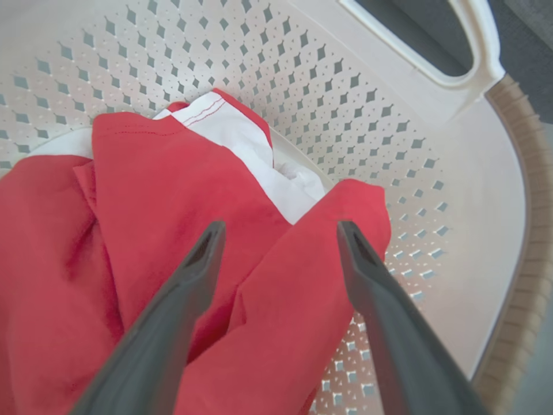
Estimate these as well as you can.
Estimate the distance from the camera to the basket wall @ (313,75). 0.178 meters
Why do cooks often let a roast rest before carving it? Resting helps the meat hold on to its juices when it is cut.
What depth would a depth sensor at the camera report for the point @ (152,195)? 0.158 meters
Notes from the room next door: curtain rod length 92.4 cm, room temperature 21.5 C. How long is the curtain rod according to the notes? 92.4 cm
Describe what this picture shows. A gripper with two dark fingers reaches into a pale plastic basket with small holes in its sides, which holds red and white fabric.
How far off is the spot at pixel (96,327) from whoever took this picture? 0.132 meters
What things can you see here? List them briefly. Red and white fabric, a pale perforated basket with a handle, and two dark gripper fingers.
